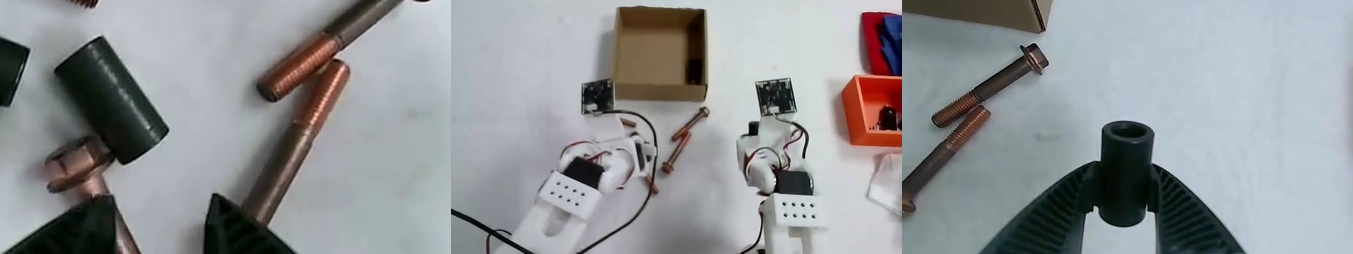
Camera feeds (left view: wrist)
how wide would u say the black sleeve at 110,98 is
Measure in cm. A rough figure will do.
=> Roughly 2 cm.
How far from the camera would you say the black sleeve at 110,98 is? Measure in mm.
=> Maybe 163 mm.
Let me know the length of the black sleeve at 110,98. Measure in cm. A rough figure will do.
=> 3 cm, roughly.
